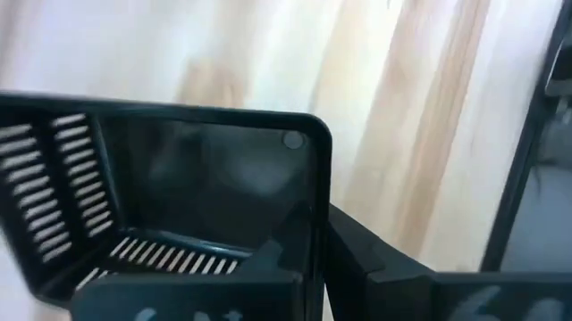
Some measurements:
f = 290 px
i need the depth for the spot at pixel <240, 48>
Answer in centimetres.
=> 19.8 cm
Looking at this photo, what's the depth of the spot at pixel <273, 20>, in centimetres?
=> 20.1 cm
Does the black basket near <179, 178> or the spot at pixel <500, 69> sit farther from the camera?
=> The spot at pixel <500, 69>
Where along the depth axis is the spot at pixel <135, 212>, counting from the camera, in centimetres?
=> 17.5 cm
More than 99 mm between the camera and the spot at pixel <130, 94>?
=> Yes
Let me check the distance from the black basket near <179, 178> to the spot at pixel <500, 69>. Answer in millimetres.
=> 269 mm
